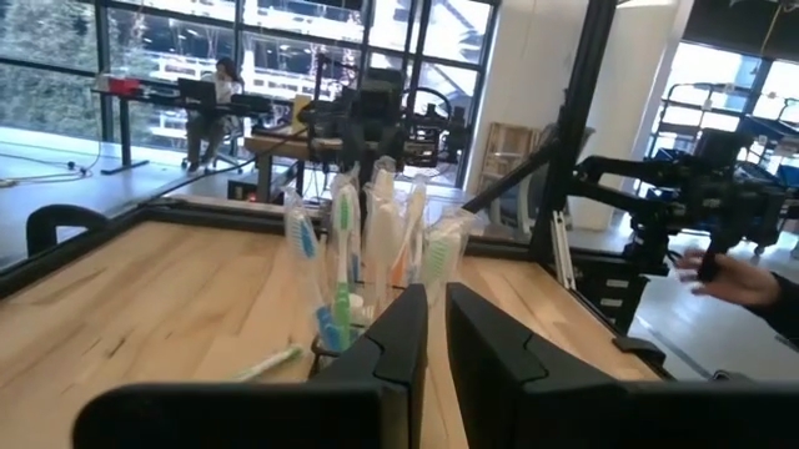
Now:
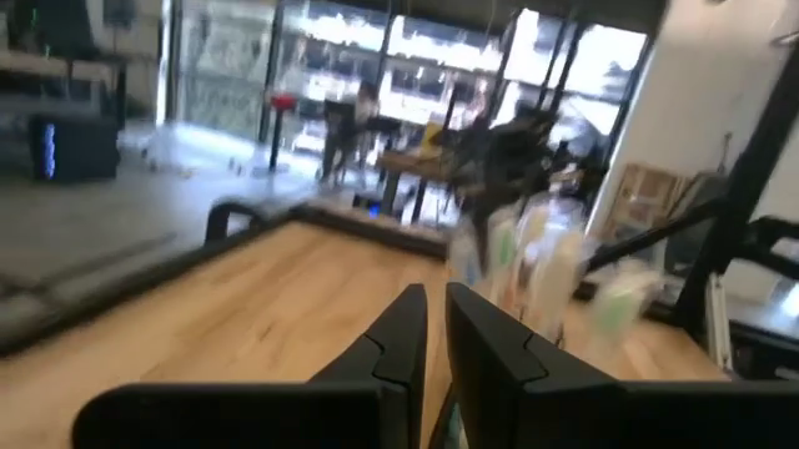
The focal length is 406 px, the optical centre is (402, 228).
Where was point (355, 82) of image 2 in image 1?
[211, 59]
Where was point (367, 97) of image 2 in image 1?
[227, 75]
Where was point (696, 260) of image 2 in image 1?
[541, 201]
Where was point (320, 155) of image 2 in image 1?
[183, 145]
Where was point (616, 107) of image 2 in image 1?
[474, 71]
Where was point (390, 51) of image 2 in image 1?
[247, 22]
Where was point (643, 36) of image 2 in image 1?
[488, 6]
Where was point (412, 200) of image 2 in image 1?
[292, 181]
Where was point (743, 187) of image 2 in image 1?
[568, 133]
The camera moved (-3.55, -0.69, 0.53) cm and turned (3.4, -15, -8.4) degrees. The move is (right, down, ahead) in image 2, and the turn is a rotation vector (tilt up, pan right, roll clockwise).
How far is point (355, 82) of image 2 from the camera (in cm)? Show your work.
In image 1: (211, 59)
Lens distortion: small
Without the rotation = (211, 59) rotated by (-3.4, 15, 8.4) degrees = (353, 82)
Shift in x = 353 - 355 = -2 px, too small to triangulate
Depth by eye: about 424.4 cm
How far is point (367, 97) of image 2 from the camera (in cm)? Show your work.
In image 1: (227, 75)
Lens distortion: small
Without the rotation = (227, 75) rotated by (-3.4, 15, 8.4) degrees = (364, 97)
Shift in x = 364 - 367 = -3 px, too small to triangulate
Depth by eye: about 422.4 cm
